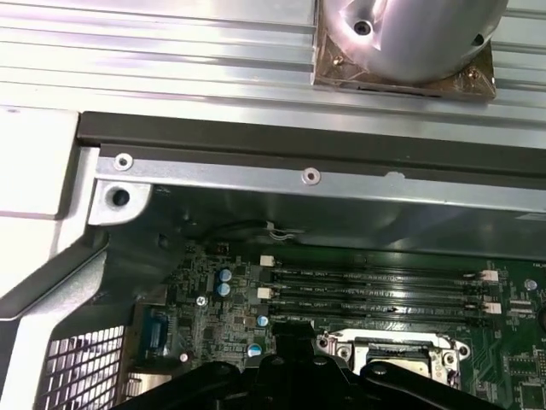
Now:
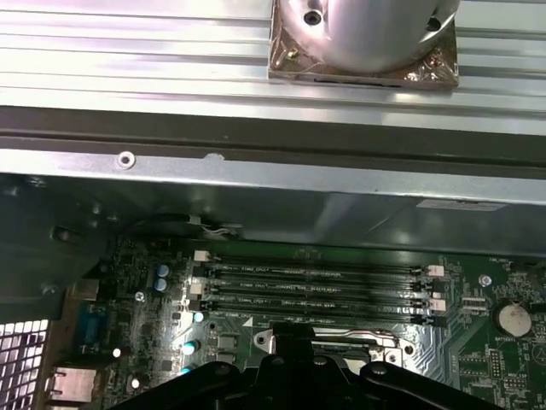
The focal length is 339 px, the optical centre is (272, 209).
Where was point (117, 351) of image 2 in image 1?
[184, 356]
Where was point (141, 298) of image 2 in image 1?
[202, 302]
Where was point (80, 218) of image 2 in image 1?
[173, 224]
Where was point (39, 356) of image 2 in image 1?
[117, 362]
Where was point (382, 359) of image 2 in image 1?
[441, 360]
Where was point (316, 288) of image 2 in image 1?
[374, 292]
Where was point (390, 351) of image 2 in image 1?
[447, 352]
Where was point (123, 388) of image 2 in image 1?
hidden
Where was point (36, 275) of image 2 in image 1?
[138, 282]
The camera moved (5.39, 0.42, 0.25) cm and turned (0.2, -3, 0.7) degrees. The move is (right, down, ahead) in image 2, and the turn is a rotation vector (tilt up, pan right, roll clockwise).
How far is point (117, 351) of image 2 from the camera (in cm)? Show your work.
Same point in image 1: (184, 356)
Lens distortion: small
Without the rotation = (184, 356) rotated by (-0.2, 3, -0.7) degrees = (204, 357)
Disparity in x = 204 - 117 = 87 px
Pixels from centre = 204 - 272 = -68 px
Depth = (focal length · move right - pixels from centre · move ahead) / disparity = (339 · 5.39 - (-68) · 0.25) / 87 = (1827.21 - (-17)) / 87 = 1844.21 / 87 = 21.2 cm
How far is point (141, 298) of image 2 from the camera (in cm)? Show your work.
Same point in image 1: (202, 302)
Lens distortion: small
Without the rotation = (202, 302) rotated by (-0.2, 3, -0.7) degrees = (221, 303)
Disparity in x = 221 - 141 = 80 px
Pixels from centre = 221 - 272 = -51 px
Depth = (focal length · move right - pixels from centre · move ahead) / disparity = (339 · 5.39 - (-51) · 0.25) / 80 = (1827.21 - (-12.75)) / 80 = 1839.96 / 80 = 23.0 cm
